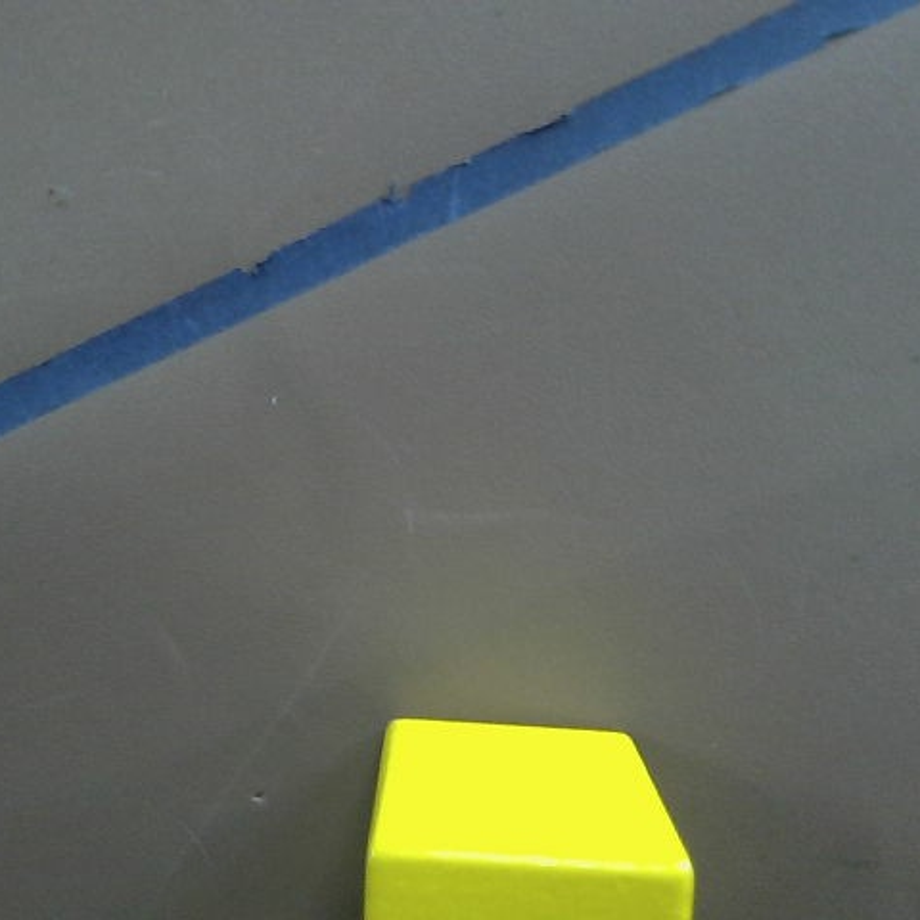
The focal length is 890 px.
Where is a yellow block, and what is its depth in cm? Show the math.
Location: (505, 823)
Endpoints: (374, 819), (669, 819)
Size in the image = 669 - 374 = 295 px
Actual size ≈ 4.9 cm
Depth = focal length * actual size / size in the image = 890 * 4.9 / 295 = 14.8 cm
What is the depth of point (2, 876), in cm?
19.3
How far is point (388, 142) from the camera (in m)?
0.17
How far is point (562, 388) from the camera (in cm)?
17.6
